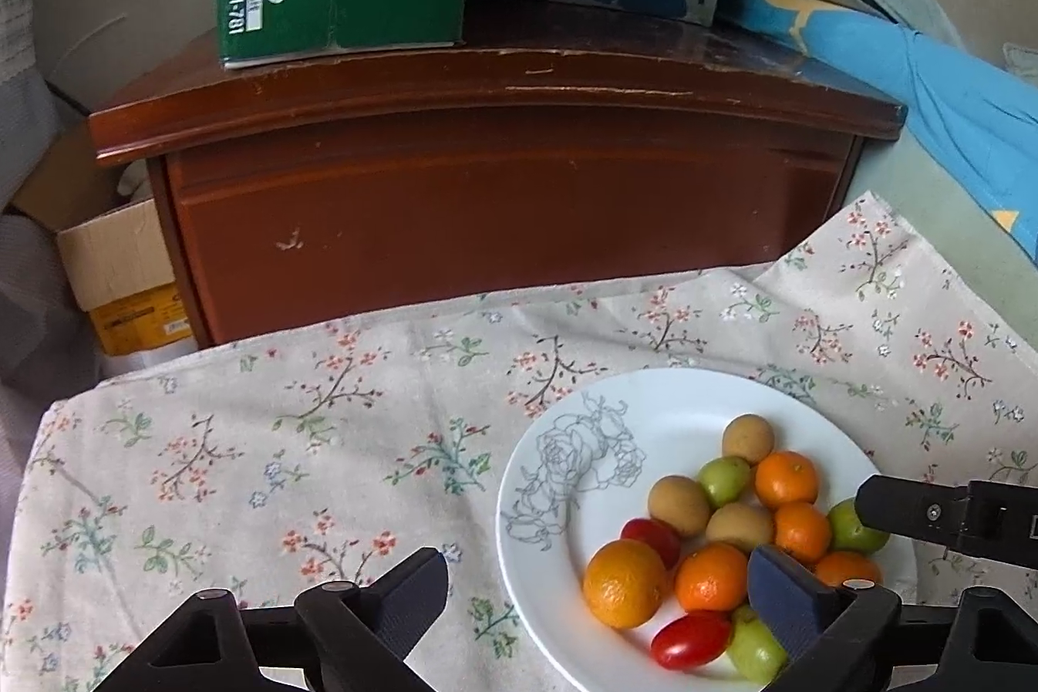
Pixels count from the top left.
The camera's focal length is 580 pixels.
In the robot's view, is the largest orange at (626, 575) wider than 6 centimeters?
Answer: no
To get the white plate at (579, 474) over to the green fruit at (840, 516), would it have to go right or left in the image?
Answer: right
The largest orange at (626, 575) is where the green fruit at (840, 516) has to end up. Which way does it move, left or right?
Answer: left
